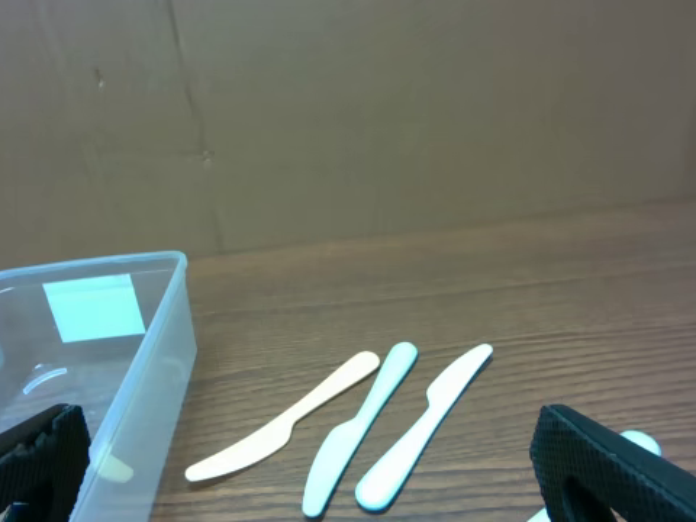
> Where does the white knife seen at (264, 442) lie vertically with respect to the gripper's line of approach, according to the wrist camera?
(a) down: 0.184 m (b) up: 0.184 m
(a)
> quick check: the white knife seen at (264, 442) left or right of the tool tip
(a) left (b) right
(a)
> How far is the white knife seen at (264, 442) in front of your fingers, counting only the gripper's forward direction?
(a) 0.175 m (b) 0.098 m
(a)
